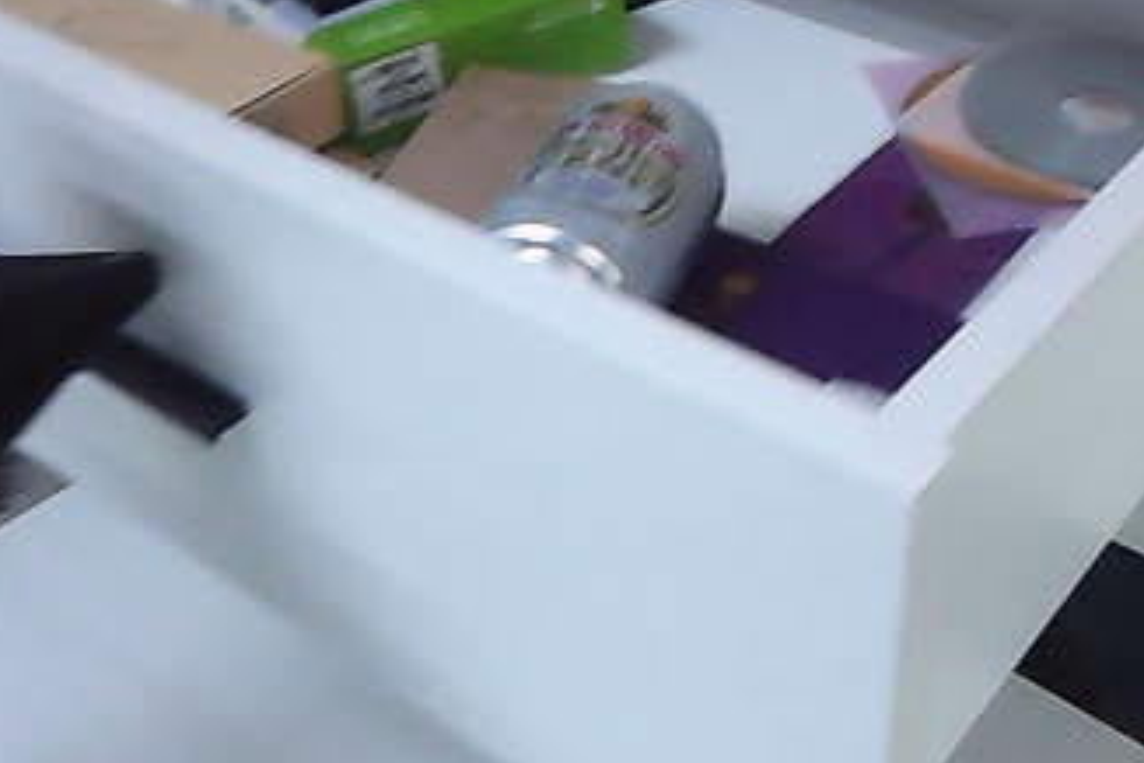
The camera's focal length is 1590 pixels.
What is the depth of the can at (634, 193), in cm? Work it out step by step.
True size ≈ 6.5 cm
Endpoints: (544, 146), (705, 231)
Apparent size = √((705 - 544)² + (231 - 146)²) = 182 px
Distance from the camera = focal length · true size / apparent size = 1590 · 6.5 / 182 = 56.8 cm
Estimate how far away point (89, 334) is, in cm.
42.9
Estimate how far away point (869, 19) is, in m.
0.757
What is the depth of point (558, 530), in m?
0.401
